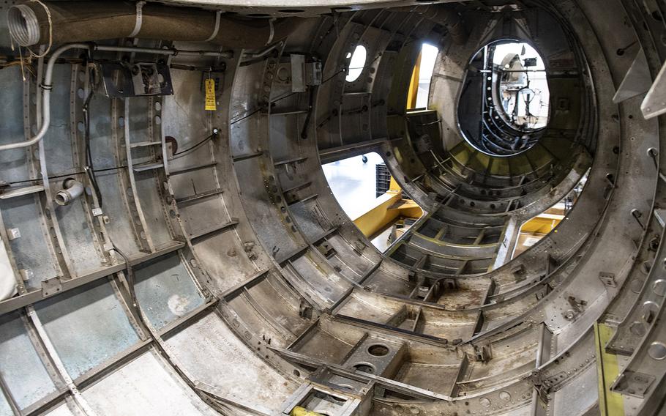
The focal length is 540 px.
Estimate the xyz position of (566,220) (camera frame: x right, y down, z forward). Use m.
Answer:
(2.49, 0.14, 5.79)

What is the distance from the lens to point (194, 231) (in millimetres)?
5098

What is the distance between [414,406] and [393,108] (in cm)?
558

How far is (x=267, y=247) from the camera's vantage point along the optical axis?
18.4ft

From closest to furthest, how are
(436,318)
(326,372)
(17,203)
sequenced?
(17,203), (326,372), (436,318)

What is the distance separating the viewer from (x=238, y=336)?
491 centimetres

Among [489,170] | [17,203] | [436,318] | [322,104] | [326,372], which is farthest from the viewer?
[489,170]

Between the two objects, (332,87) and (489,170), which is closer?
(332,87)

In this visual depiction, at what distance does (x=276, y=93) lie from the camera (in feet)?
19.5

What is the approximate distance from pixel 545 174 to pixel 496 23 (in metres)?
2.57

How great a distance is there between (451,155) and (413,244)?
119 inches

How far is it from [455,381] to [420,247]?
3.25 m

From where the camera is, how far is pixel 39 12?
2945 mm

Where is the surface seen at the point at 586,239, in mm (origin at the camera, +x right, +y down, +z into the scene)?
(2323, 285, 4977)

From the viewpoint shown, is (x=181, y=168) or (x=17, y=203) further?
(x=181, y=168)

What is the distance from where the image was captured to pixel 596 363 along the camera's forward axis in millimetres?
3189

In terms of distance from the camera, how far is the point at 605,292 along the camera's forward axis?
4.18 meters

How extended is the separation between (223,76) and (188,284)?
6.35ft

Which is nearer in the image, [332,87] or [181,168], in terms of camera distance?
[181,168]

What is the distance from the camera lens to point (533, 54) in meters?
11.8

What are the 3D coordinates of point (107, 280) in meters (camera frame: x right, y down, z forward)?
(-1.74, 0.56, 4.21)

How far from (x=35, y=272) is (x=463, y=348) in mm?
3568

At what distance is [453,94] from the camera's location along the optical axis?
32.7ft
